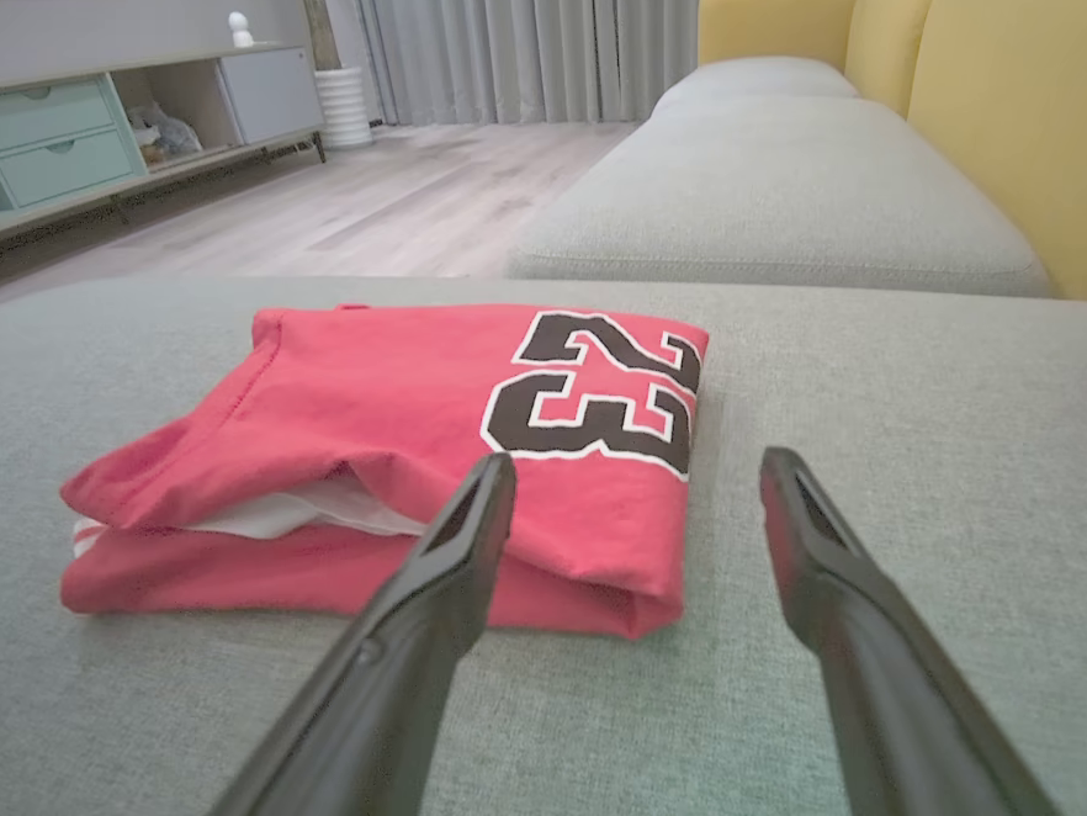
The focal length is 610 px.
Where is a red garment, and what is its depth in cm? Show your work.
Position in the image: (374, 395)
Endpoints: (118, 451), (687, 476)
Apparent size = √((687 − 118)² + (476 − 451)²) = 570 px
Real size ≈ 19.7 cm
Distance = focal length × real size ÷ apparent size = 610 × 19.7 ÷ 570 = 21.1 cm
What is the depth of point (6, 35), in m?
1.764
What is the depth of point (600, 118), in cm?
341.6
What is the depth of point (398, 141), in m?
3.165
